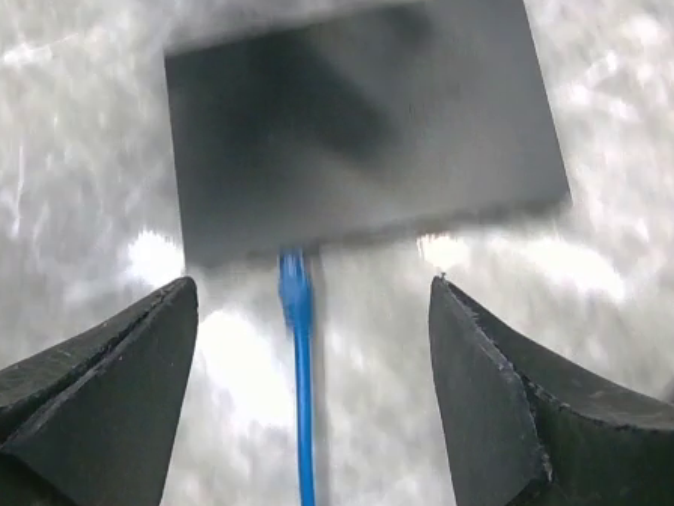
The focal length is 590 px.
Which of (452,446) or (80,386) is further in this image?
(452,446)

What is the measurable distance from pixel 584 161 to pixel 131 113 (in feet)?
0.702

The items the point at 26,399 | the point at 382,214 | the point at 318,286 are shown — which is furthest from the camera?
the point at 318,286

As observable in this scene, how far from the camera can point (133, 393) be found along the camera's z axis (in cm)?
10.4

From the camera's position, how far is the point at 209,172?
25.2 cm

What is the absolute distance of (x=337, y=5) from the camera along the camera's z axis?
0.281 metres

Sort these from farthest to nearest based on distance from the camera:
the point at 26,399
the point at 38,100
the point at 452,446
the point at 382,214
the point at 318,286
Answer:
the point at 38,100 → the point at 318,286 → the point at 382,214 → the point at 452,446 → the point at 26,399

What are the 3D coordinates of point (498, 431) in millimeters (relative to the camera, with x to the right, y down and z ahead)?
(24, 26, 89)

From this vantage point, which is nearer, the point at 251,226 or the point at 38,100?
the point at 251,226

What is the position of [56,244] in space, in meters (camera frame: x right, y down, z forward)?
(-0.137, -0.004, 0.286)

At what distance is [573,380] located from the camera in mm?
88

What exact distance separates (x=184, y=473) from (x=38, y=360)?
187 millimetres

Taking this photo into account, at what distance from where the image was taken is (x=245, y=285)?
0.885 feet

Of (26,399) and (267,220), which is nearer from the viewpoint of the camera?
(26,399)

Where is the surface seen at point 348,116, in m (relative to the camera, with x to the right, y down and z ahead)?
(0.005, -0.057, 0.246)

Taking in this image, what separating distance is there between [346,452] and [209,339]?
7.8 centimetres

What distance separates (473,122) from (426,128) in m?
0.019

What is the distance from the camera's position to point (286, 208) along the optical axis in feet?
0.804

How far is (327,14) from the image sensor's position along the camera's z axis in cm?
25.4

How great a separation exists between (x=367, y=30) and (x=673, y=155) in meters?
0.141

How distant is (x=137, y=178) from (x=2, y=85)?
3.79 inches

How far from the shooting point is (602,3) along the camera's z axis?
10.33 inches

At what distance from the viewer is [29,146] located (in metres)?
0.295
